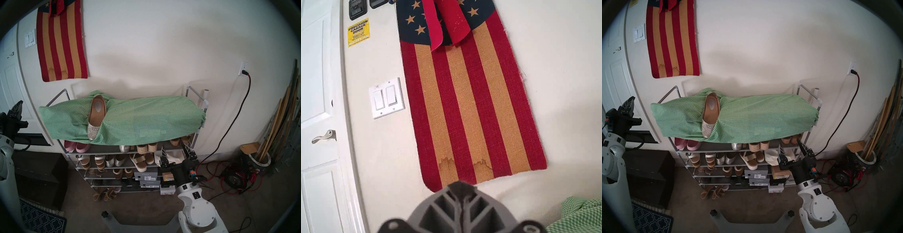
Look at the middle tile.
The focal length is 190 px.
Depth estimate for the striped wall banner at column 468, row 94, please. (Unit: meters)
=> 0.577 m.
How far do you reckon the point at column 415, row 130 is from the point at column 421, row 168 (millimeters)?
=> 117 mm.
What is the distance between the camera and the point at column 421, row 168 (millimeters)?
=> 534 mm.
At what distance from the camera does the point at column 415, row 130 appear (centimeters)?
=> 58.0 cm.
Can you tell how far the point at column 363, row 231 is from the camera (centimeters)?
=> 56.0 cm.
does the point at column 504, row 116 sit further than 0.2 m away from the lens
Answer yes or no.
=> Yes.
